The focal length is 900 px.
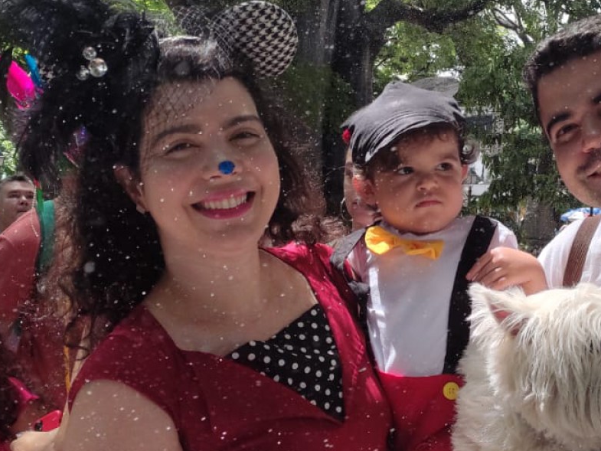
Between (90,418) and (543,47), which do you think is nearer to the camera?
(90,418)

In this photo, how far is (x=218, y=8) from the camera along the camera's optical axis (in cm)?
214

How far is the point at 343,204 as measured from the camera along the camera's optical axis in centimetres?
530

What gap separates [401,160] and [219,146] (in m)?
0.95

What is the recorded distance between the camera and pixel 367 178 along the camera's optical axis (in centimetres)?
263

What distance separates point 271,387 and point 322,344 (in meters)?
0.18

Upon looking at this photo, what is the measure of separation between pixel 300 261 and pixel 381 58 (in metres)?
14.6

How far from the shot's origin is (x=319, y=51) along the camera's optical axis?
387 inches

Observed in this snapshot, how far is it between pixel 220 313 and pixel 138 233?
243 millimetres

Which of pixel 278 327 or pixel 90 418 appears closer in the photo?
pixel 90 418

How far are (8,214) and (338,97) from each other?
4.33 meters

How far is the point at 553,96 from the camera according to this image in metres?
1.89

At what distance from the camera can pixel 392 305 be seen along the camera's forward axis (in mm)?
2310

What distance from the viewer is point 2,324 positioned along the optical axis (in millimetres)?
4137

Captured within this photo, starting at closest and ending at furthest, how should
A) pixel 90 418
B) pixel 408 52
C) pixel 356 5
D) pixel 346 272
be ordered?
pixel 90 418
pixel 346 272
pixel 356 5
pixel 408 52

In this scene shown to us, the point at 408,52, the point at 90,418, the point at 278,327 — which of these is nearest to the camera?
the point at 90,418

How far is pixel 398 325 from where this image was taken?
2.23 metres

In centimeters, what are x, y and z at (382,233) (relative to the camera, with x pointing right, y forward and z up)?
(23, 250, -2)

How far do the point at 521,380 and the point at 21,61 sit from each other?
3.84 feet

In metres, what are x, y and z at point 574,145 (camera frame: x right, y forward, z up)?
(0.58, 1.83, 0.17)

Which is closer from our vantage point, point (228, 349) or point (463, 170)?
point (228, 349)

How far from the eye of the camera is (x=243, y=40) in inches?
72.4

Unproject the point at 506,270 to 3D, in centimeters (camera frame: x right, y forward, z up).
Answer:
(51, 218, -11)
